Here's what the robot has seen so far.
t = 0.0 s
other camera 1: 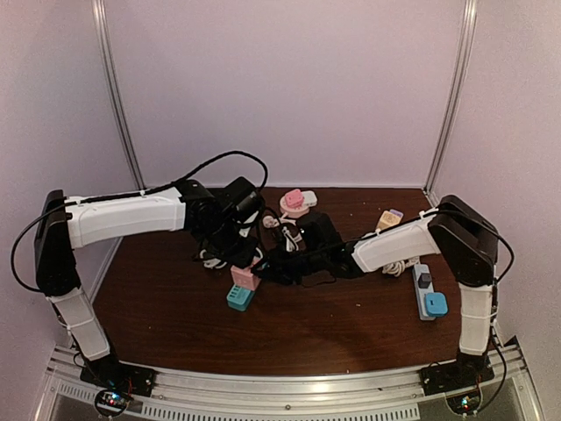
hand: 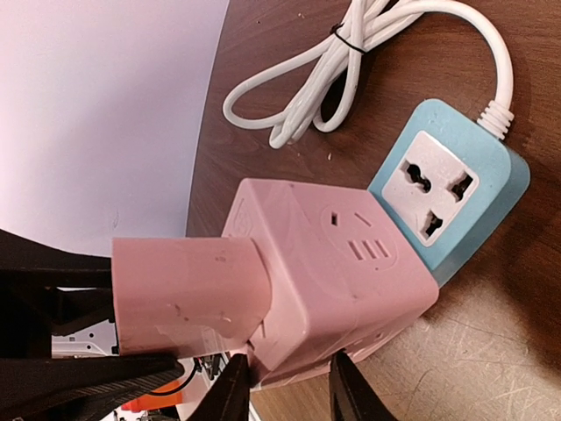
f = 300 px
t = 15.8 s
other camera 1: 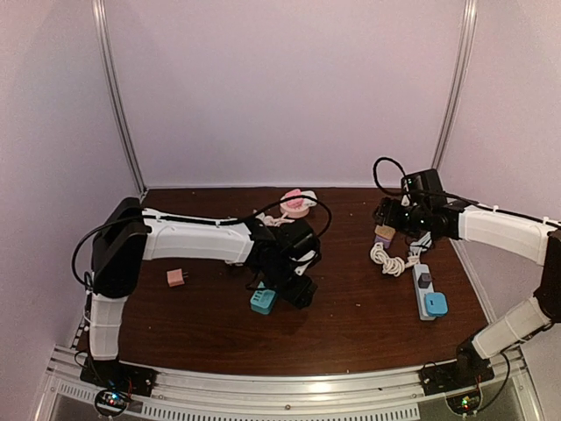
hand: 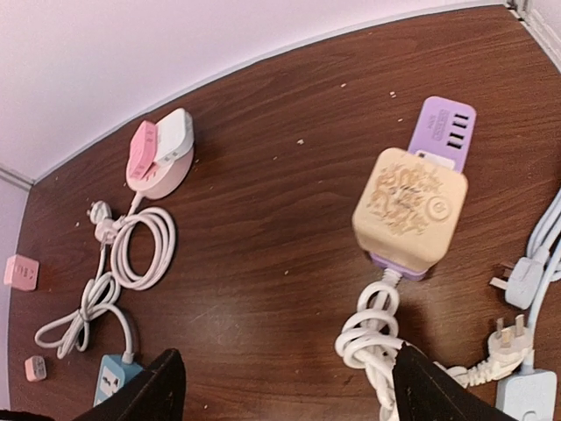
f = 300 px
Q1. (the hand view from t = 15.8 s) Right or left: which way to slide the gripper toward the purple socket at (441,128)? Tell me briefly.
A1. Right, that's it.

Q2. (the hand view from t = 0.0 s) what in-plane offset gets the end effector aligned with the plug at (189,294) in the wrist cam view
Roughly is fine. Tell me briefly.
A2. Correction is 25 millimetres left and 40 millimetres up.

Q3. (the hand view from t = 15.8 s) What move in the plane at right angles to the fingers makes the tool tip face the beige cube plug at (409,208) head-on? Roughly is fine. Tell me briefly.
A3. The move is 66 millimetres right and 26 millimetres up.

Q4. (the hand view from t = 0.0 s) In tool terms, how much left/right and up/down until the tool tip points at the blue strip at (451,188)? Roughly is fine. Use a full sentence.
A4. Move 59 millimetres right and 55 millimetres up to align with the blue strip at (451,188).

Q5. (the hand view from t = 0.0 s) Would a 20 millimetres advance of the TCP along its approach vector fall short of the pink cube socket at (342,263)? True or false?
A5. False.

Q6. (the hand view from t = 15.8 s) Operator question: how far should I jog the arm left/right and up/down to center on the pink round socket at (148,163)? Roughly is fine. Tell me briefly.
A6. Move 164 millimetres left and 5 millimetres up.

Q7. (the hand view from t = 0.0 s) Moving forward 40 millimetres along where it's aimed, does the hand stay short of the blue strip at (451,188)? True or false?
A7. False.

